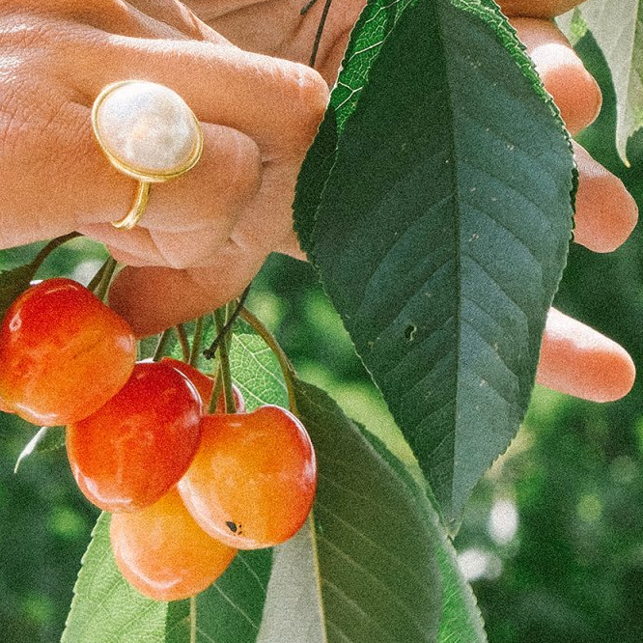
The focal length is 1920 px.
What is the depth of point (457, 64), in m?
0.261
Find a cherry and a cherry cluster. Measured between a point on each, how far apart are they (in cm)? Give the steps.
Cherry: at (137, 438), depth ≈ 29.6 cm
Cherry cluster: at (153, 442), depth ≈ 29.6 cm
Difference in the image plane ≈ 0.2 cm
Depth difference = 29.6 - 29.6 = 0.0 cm
Straight-line distance = sqrt(difference in the image plane^2 + depth difference^2) = sqrt(0.2^2 + 0.0^2) = 0.2 cm
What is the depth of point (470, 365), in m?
0.248
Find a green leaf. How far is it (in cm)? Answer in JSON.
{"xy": [446, 215], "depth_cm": 25.3}
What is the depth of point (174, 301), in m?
0.313
